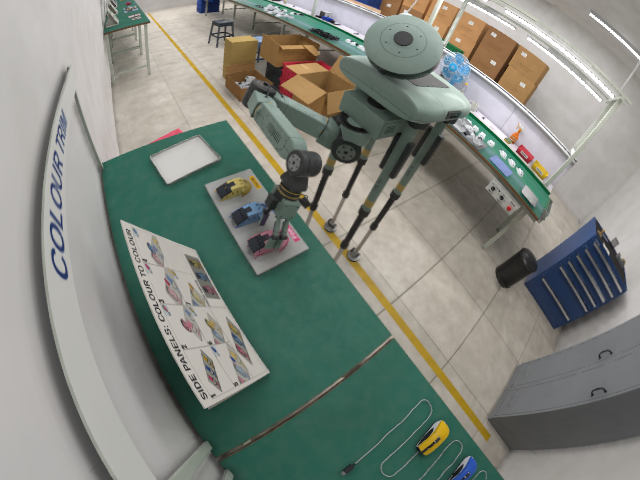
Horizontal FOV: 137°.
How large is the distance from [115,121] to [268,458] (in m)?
3.12

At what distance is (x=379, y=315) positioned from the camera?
5.467 feet

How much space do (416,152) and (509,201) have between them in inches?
46.91

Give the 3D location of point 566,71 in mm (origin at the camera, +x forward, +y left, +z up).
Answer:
(2663, -4526, 3094)

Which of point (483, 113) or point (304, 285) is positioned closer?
point (304, 285)

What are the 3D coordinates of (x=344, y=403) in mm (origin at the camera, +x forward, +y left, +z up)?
(626, -66, -441)

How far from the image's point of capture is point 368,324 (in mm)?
769

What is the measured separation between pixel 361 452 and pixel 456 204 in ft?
8.37

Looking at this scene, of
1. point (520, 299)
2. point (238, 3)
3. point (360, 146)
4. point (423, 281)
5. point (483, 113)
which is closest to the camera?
point (360, 146)

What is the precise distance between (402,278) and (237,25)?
617.2 centimetres

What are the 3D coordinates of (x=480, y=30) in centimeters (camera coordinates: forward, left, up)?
(305.0, -281.8, 367.9)

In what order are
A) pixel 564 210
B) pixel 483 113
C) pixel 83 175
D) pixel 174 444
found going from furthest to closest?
pixel 564 210
pixel 483 113
pixel 83 175
pixel 174 444

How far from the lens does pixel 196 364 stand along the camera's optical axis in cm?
40.6

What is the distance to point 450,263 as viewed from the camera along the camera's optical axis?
6.773 ft

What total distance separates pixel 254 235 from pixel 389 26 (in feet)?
2.60

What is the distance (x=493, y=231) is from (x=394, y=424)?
101.70 inches

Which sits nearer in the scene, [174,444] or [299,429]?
[174,444]

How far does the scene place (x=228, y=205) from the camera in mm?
860

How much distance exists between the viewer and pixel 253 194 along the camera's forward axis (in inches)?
35.81

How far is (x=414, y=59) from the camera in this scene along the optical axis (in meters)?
0.61

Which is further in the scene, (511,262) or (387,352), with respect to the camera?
(511,262)

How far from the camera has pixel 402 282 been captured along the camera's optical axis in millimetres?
1847

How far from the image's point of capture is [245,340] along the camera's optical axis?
644 millimetres
